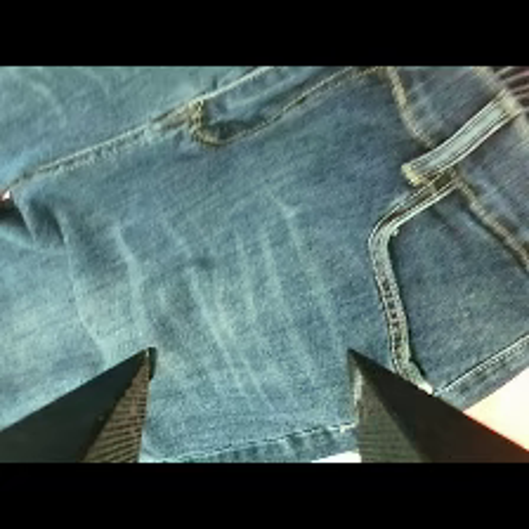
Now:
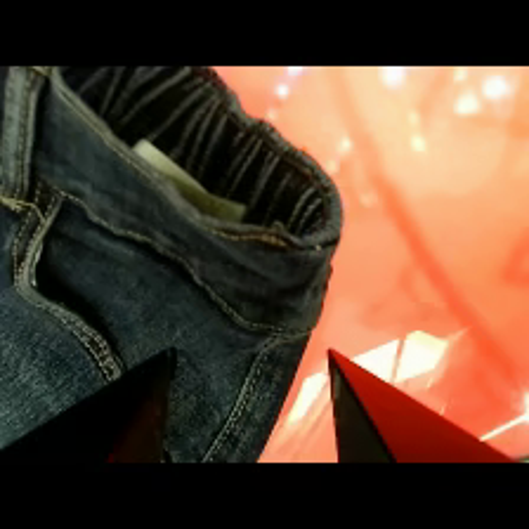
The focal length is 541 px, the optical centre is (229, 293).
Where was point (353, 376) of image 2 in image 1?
on the gripper
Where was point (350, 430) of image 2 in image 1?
on the gripper
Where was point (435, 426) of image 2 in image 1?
on the gripper
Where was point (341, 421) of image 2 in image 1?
on the gripper
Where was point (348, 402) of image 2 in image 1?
on the gripper
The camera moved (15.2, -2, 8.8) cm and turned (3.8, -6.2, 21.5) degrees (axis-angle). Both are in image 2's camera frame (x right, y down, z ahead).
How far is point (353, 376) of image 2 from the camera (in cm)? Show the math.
Same point in image 1: it moves with the camera, so can't triangulate
Estimated depth ~ 14.3 cm
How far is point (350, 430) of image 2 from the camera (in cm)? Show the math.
Same point in image 1: it moves with the camera, so can't triangulate
Estimated depth ~ 14.0 cm
